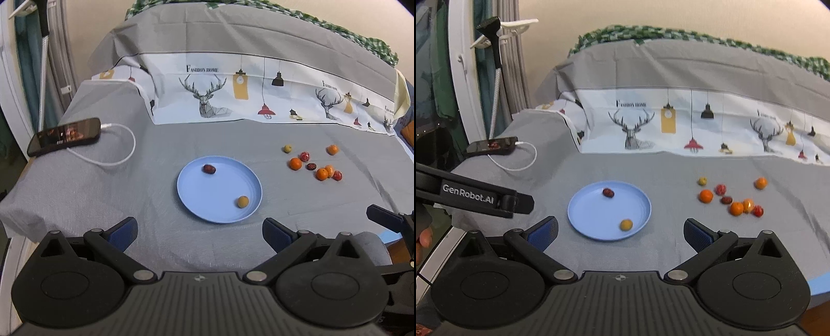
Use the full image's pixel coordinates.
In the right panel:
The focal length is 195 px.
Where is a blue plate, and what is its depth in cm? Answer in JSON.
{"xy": [586, 220], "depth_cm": 45.1}
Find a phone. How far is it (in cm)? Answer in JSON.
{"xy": [494, 146], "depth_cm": 42.4}
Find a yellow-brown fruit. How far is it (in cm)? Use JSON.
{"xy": [626, 225], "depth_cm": 41.9}
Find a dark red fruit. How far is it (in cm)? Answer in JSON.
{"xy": [608, 193], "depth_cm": 51.5}
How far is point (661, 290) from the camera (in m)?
0.050
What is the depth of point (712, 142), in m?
0.734
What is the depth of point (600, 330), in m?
0.035
